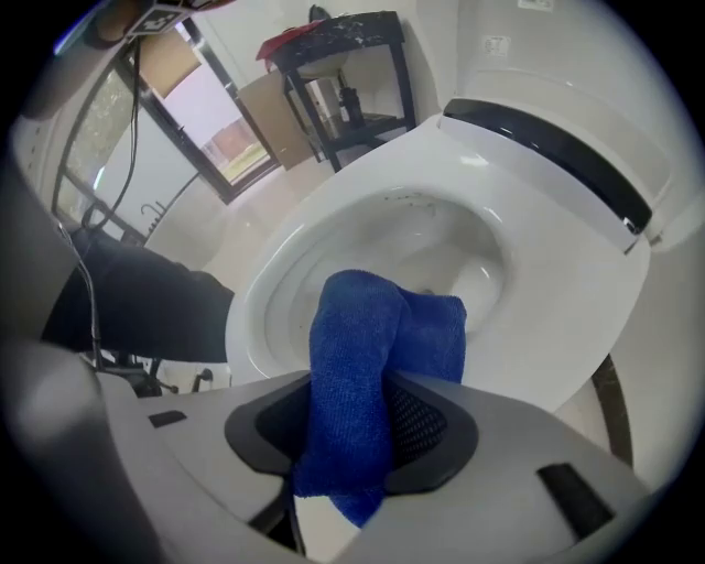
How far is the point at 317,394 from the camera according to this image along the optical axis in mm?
81

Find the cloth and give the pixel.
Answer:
[368,353]

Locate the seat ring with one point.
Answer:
(551,296)
